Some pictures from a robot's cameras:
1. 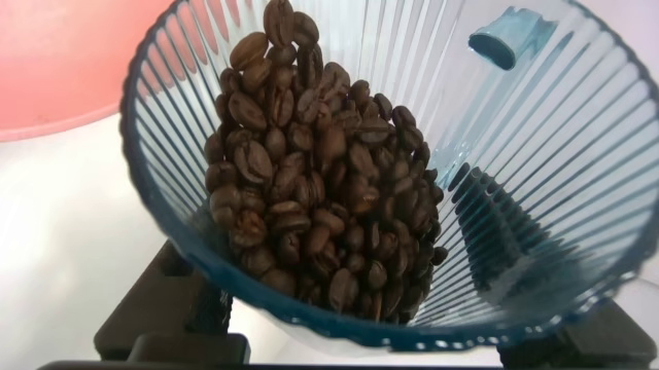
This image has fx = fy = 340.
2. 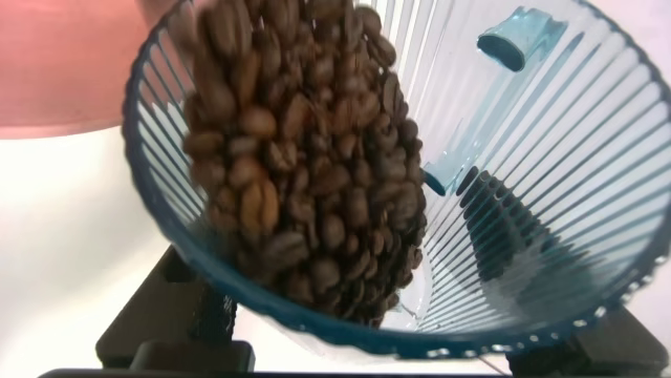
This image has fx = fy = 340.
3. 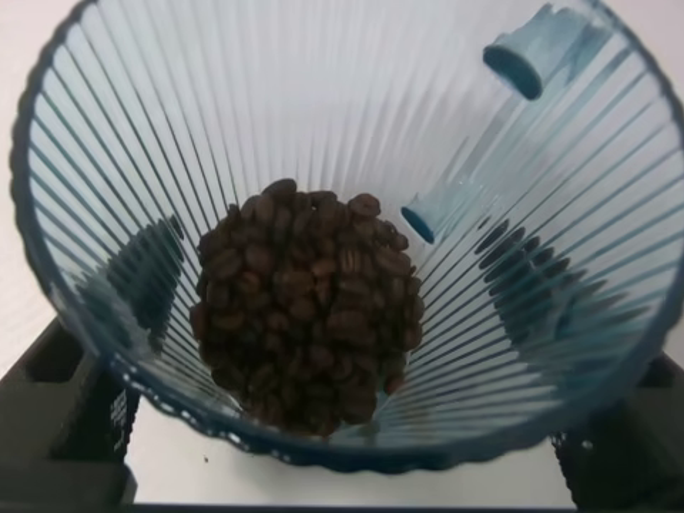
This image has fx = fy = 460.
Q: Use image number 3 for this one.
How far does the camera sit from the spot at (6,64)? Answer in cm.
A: 19.2
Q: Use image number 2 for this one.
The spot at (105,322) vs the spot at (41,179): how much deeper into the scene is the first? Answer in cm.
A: 9.8
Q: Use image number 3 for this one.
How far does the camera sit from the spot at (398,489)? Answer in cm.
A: 14.4
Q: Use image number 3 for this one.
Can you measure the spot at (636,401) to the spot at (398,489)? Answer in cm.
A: 8.6
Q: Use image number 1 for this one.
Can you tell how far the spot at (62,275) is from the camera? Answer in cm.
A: 17.9
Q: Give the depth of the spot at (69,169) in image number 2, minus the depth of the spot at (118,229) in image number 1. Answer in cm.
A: -2.6
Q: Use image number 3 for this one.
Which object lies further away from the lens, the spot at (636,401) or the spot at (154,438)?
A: spot at (154,438)
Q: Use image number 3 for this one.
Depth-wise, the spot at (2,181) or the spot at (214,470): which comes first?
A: spot at (214,470)
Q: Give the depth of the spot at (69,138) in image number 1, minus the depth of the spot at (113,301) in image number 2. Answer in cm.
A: -9.6
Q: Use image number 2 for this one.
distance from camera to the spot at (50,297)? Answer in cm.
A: 20.2
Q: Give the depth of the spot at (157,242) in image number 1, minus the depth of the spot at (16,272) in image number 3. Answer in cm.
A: 6.6
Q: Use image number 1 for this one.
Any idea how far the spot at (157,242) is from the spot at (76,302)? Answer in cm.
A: 5.3
